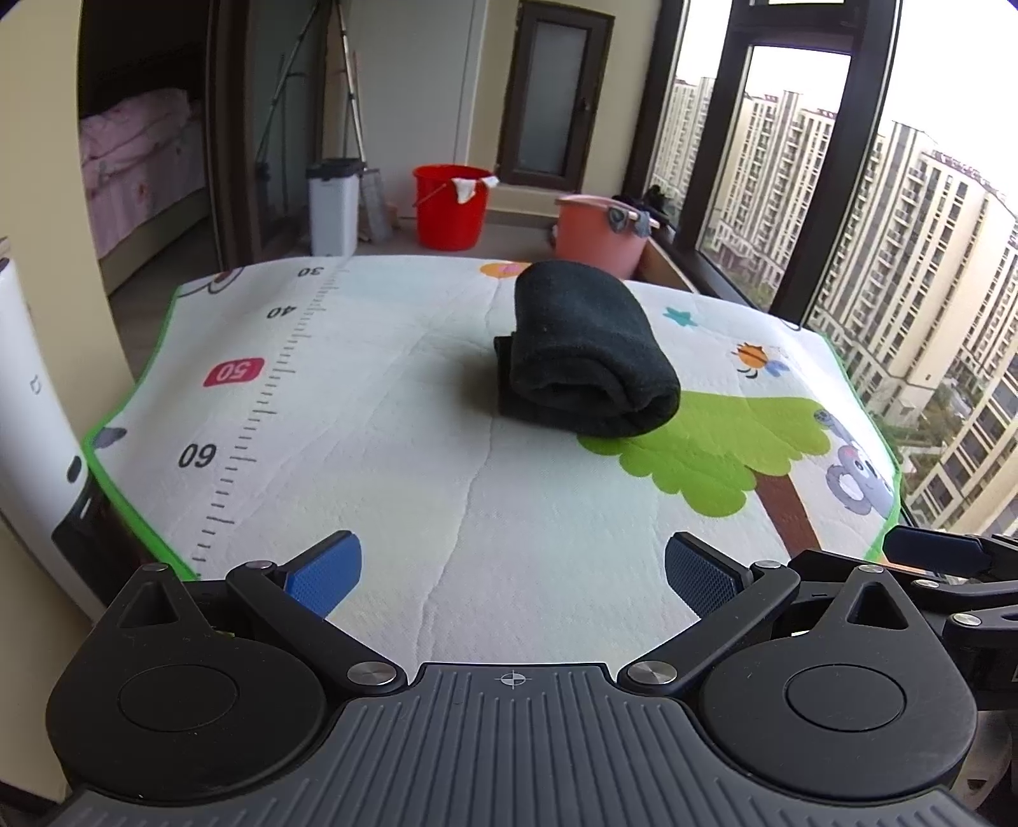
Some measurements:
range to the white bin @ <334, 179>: 148 centimeters
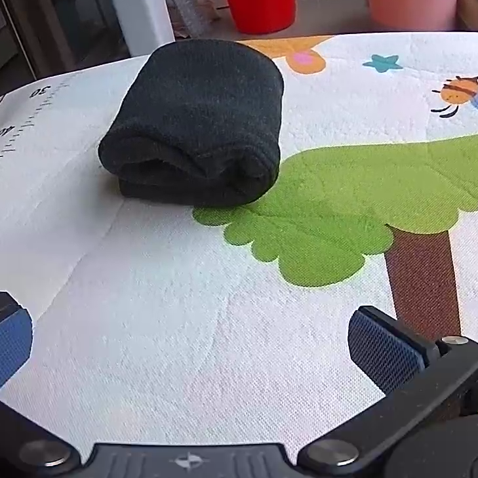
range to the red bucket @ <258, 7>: 186 centimeters
